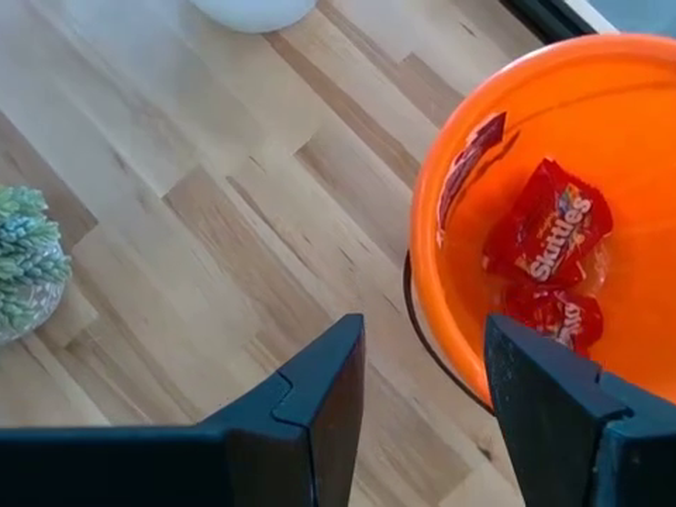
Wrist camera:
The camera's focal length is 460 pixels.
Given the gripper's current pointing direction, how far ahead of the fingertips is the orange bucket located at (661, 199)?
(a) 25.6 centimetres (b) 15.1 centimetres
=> b
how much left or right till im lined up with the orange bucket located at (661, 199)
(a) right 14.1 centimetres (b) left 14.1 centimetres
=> a
